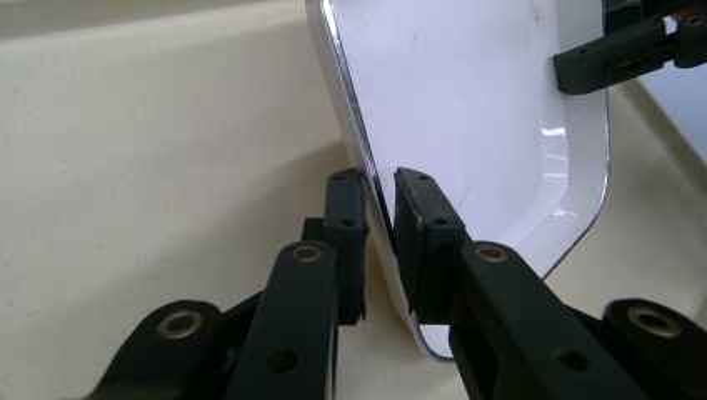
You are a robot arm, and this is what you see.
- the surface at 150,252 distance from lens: 11.2 cm
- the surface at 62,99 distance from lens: 11.9 cm
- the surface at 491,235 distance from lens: 16.3 cm
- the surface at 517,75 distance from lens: 15.5 cm
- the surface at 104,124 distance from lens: 12.1 cm
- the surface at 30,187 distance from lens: 10.7 cm
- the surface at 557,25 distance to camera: 16.0 cm
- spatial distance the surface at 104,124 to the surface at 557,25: 18.7 cm
